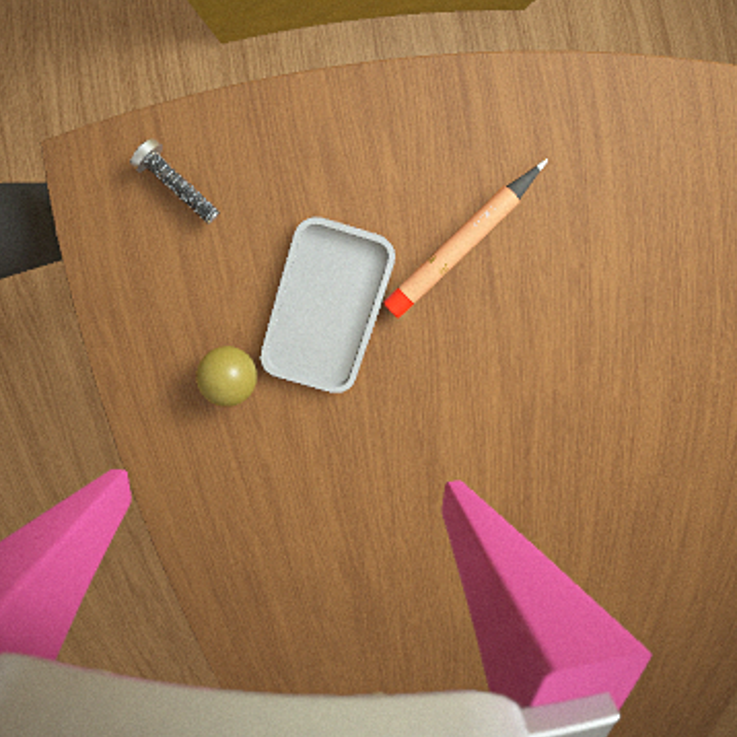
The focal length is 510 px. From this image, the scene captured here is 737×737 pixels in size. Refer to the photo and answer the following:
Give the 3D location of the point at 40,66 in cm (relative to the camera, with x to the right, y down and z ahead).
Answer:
(-86.9, -81.3, 99.7)

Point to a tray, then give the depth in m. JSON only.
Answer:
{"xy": [326, 303], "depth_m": 0.332}

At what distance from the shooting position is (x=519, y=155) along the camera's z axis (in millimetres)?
310

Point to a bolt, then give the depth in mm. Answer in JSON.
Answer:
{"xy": [171, 178], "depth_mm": 286}

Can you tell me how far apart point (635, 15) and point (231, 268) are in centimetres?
144.7

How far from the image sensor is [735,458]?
1.339 feet

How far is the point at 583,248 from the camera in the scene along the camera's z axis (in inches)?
13.11

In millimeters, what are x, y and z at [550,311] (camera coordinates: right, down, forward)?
(130, -39, 347)

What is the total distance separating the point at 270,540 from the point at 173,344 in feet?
0.582

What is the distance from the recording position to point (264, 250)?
1.051 feet

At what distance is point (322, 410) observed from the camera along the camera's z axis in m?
0.360

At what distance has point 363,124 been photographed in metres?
0.298

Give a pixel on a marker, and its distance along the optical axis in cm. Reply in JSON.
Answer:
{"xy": [460, 243], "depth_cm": 31.3}

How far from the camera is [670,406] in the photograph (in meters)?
0.381

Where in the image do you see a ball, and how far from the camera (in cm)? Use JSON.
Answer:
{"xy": [227, 375], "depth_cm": 30.7}

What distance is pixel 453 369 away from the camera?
0.356 meters
